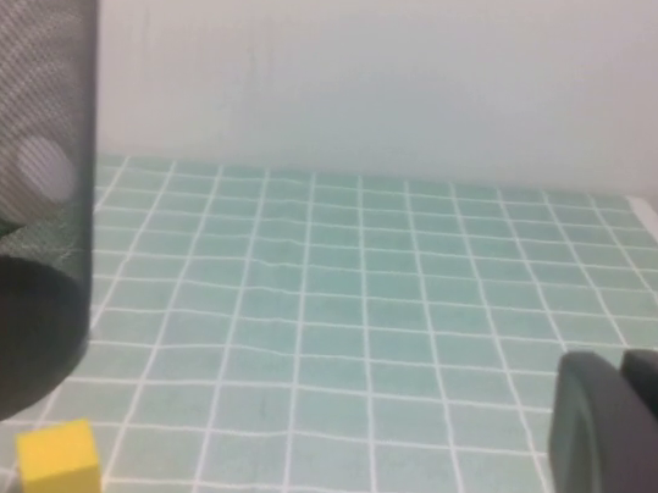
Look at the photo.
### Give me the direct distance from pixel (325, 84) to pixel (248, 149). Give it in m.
0.117 m

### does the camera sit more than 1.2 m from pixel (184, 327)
No

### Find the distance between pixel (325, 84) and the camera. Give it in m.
0.836 m

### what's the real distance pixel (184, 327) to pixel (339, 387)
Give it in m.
0.142 m

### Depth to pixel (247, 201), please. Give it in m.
0.819 m

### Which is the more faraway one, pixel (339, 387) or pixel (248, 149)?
Pixel (248, 149)

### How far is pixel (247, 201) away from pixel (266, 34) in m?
0.182 m

